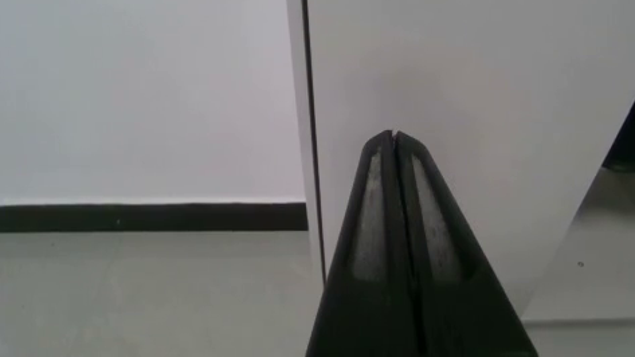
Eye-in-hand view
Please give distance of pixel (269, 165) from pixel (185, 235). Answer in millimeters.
240 millimeters
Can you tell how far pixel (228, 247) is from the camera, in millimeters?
837 millimeters
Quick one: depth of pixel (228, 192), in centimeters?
80.1 centimeters
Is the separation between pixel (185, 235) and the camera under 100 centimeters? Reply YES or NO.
YES
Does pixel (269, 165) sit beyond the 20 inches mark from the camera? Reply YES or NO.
YES
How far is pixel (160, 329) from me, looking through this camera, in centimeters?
73.8 centimeters
